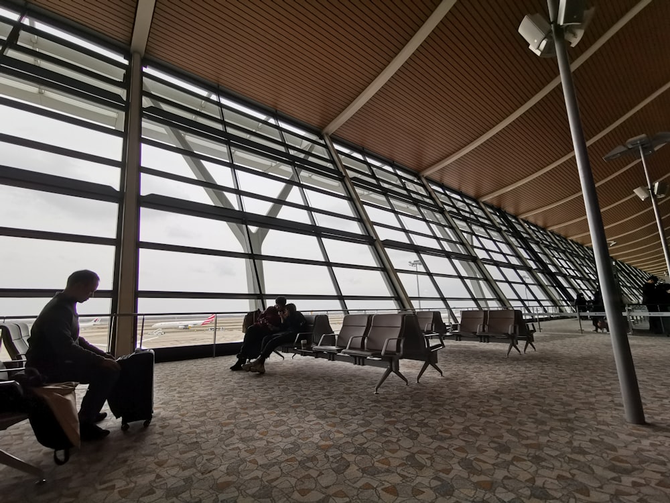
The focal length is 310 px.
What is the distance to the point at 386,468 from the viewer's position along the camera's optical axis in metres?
1.87

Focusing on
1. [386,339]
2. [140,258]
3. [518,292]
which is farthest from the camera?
[518,292]

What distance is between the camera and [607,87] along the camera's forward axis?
10734mm

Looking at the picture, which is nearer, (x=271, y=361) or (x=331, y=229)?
(x=271, y=361)

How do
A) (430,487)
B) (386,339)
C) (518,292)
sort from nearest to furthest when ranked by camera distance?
(430,487) < (386,339) < (518,292)

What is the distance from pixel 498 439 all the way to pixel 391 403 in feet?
3.81

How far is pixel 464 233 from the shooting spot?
46.8ft

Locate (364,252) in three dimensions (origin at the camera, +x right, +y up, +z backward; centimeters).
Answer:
(94, -3, -971)

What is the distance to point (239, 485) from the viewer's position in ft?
5.70

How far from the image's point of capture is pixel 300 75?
947cm

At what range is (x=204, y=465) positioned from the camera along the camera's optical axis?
6.45ft

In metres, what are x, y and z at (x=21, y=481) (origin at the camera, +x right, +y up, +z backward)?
(-1.85, -1.36, -1.83)

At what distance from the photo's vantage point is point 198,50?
8406mm

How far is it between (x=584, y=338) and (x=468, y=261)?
198 inches

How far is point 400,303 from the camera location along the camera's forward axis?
910 cm

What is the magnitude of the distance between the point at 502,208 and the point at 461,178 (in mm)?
6239

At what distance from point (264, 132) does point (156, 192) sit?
15.9 ft

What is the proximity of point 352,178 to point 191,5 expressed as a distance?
265 inches

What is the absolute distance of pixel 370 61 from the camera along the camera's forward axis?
9289mm

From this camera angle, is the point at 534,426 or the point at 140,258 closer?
the point at 534,426

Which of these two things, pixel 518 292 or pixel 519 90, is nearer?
pixel 519 90

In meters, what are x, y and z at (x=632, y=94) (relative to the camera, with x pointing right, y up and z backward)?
(10.89, 5.74, -11.29)

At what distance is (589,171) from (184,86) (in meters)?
10.2
